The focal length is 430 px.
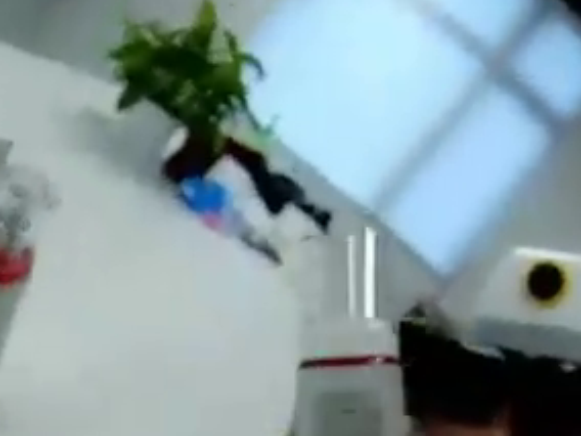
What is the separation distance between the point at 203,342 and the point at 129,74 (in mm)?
614

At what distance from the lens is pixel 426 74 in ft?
7.027

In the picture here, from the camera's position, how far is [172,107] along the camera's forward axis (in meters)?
0.856

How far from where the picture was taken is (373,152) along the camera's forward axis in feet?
7.281

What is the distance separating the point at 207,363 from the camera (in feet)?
1.550

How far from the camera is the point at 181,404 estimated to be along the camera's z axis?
381 mm

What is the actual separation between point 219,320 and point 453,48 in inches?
82.26

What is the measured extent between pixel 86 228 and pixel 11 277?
1.241 ft

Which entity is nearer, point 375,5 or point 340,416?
point 340,416

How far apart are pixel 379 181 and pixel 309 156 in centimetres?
38.3

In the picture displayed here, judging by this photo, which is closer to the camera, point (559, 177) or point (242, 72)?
point (242, 72)

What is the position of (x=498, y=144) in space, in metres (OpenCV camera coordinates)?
(1.083, -0.420, 2.101)

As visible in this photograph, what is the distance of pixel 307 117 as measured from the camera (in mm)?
2253

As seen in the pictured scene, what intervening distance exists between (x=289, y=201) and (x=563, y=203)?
5.328ft

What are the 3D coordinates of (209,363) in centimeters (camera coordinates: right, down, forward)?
(-9.5, 16.4, 47.5)

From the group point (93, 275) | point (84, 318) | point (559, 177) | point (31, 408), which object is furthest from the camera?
point (559, 177)

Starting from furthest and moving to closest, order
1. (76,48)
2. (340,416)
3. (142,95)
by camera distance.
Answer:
(76,48), (142,95), (340,416)

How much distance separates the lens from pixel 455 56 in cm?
210.8

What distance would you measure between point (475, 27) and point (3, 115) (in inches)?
88.48

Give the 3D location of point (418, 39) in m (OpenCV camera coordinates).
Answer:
(0.654, -0.976, 2.132)

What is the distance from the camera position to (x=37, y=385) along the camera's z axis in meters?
0.279

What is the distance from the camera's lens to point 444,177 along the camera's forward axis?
7.106 feet
